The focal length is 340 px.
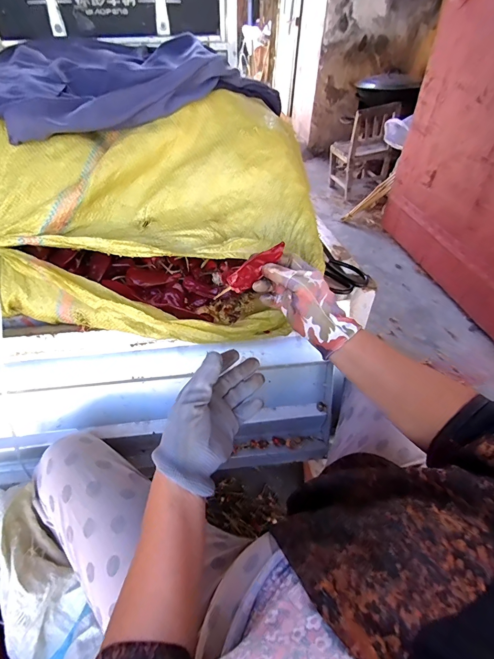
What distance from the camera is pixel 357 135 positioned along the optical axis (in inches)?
92.40

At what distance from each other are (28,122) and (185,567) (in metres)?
0.57

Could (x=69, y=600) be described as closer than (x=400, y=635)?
No

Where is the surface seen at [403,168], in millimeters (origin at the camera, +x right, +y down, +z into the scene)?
(851, -885, 1915)

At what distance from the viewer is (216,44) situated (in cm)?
135.1

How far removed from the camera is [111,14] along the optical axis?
1.23 metres

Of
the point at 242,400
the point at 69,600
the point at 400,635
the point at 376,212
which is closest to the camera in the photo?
the point at 400,635

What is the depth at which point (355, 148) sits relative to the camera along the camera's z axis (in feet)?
8.13

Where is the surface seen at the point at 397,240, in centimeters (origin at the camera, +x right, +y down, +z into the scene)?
(89.0, -53.7, 210.0)

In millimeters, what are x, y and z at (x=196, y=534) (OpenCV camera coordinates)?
(-47, 185, 313)

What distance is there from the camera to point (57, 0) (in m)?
1.17

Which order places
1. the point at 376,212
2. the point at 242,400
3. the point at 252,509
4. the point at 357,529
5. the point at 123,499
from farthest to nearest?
the point at 376,212 → the point at 252,509 → the point at 123,499 → the point at 242,400 → the point at 357,529

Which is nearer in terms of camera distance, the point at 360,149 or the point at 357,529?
the point at 357,529

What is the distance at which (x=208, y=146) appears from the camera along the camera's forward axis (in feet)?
1.76

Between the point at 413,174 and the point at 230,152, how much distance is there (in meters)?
1.71

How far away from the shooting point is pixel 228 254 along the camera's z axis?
0.51m

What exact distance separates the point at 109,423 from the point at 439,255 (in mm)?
1714

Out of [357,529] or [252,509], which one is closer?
[357,529]

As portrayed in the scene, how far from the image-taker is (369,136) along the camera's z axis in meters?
2.31

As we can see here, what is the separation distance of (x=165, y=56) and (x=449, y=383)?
653 millimetres

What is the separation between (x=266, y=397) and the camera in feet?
2.12

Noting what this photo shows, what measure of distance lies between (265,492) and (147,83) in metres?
0.96

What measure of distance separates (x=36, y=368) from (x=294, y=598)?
0.48 m
